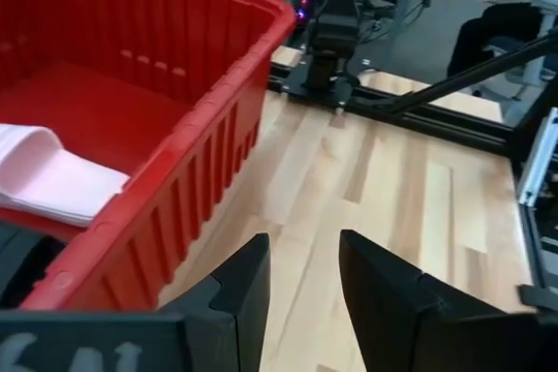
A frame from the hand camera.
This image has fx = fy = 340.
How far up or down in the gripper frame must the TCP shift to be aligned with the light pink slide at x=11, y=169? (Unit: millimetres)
The gripper should go 52mm down.

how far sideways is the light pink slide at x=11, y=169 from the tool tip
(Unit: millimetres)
313mm to the left, more or less.

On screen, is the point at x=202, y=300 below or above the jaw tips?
In the shot, the point at x=202, y=300 is below the jaw tips.

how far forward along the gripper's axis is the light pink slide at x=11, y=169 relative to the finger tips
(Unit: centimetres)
26.3cm in the pointing direction.

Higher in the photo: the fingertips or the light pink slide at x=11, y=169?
In the photo, the light pink slide at x=11, y=169 appears higher than the fingertips.

